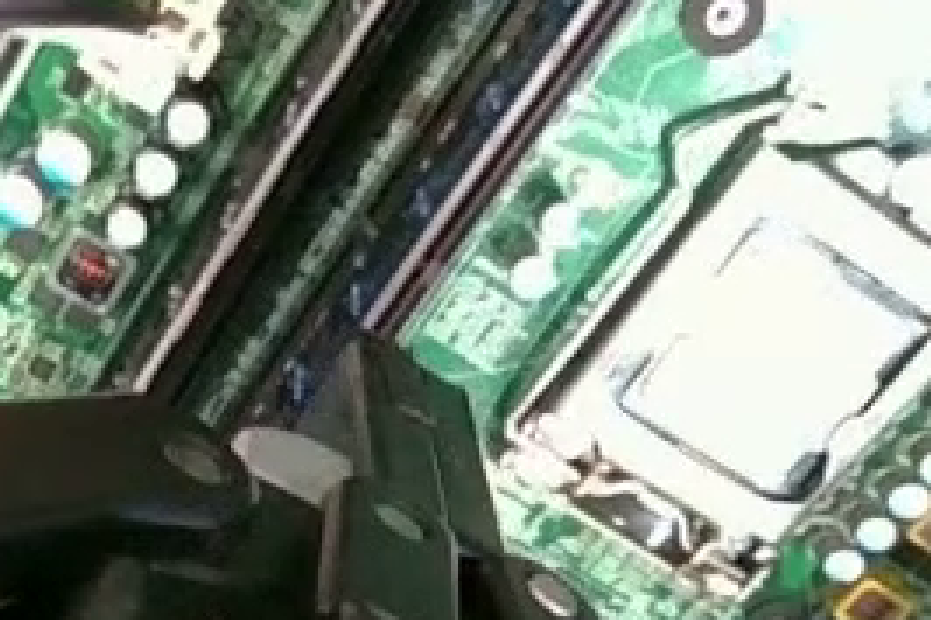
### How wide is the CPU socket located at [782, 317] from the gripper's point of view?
6.4cm

